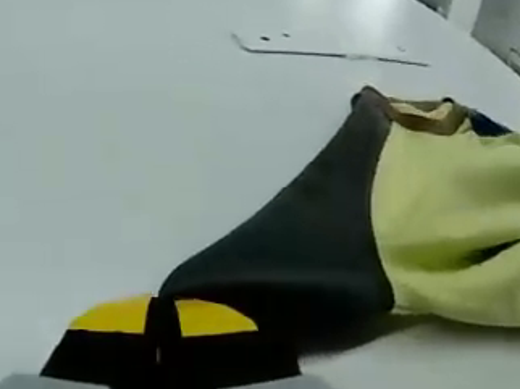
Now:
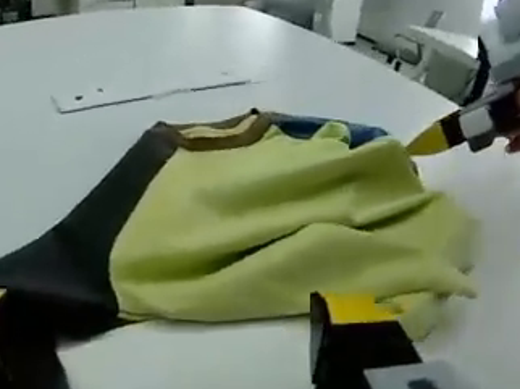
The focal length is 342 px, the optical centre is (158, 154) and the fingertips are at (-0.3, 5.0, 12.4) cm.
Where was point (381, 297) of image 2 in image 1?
out of view
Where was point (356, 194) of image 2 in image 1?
out of view
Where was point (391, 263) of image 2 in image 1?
out of view
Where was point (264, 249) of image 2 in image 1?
[503, 252]
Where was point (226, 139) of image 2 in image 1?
[430, 123]
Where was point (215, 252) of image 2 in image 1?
[467, 246]
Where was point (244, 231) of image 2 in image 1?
[484, 230]
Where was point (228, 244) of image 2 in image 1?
[475, 242]
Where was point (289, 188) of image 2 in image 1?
[508, 189]
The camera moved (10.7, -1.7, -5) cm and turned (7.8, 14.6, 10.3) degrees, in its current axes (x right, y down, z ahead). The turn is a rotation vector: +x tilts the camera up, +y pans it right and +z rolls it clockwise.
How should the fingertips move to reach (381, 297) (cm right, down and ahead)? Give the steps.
Same point in image 1: out of view, so can't triangulate
Estimated depth ≈ 16.5 cm
Right of the camera ≈ 13.9 cm
Down from the camera ≈ 8.9 cm
Offset = (right, down, depth) - fingertips = (13.9, 8.9, 16.5) - (-0.3, 5.0, 12.4) = (14.2, 3.9, 4.1) cm
Would the fingertips close on that exact spot? no
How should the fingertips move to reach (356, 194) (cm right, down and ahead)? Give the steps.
Same point in image 1: out of view, so can't triangulate
Estimated depth ≈ 22.9 cm
Right of the camera ≈ 15.1 cm
Down from the camera ≈ 3.1 cm
Offset = (right, down, depth) - fingertips = (15.1, 3.1, 22.9) - (-0.3, 5.0, 12.4) = (15.4, -1.9, 10.5) cm
Would the fingertips close on that exact spot? no
